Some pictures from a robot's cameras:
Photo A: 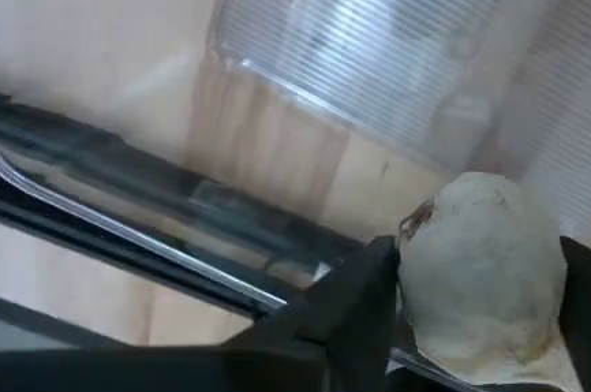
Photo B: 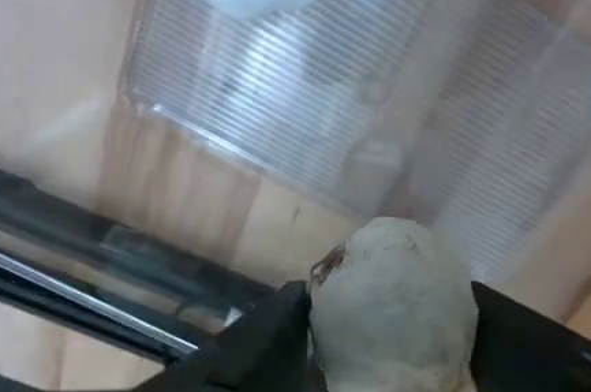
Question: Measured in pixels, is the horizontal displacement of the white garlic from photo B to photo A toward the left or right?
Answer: Right.

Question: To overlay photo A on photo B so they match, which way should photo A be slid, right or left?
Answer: Left.

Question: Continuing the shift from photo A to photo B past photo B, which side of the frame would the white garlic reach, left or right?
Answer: Left.

